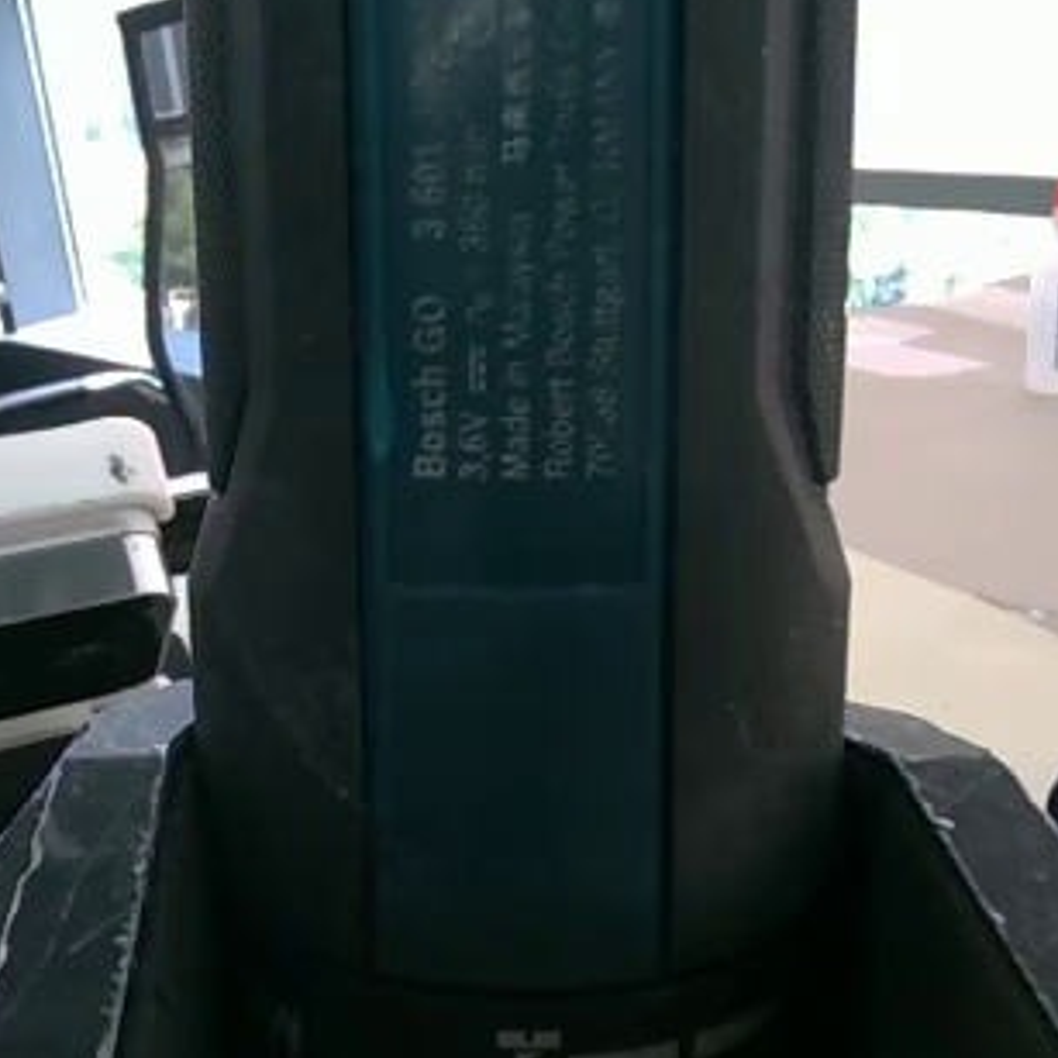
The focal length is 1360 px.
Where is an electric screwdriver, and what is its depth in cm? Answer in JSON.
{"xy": [522, 5], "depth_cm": 6.1}
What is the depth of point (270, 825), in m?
0.071
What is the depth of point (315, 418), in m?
0.066
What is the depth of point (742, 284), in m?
0.064
